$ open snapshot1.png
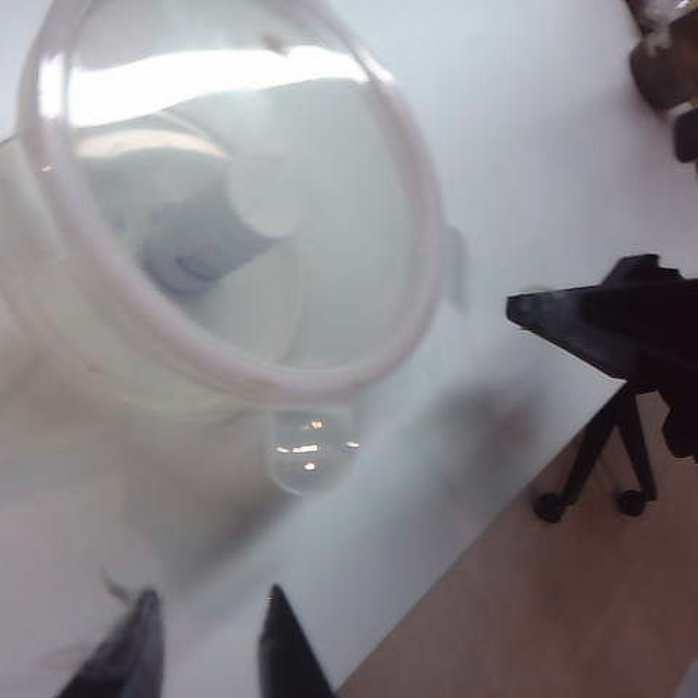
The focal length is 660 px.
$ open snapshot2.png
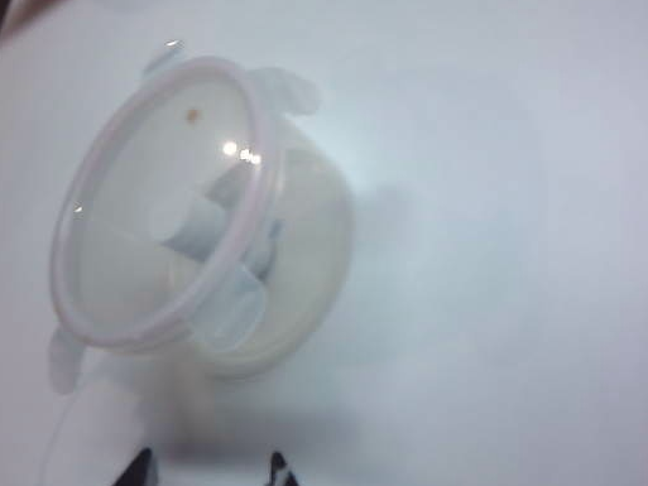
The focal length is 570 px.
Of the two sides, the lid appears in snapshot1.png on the left.
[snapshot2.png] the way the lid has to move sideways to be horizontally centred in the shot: right.
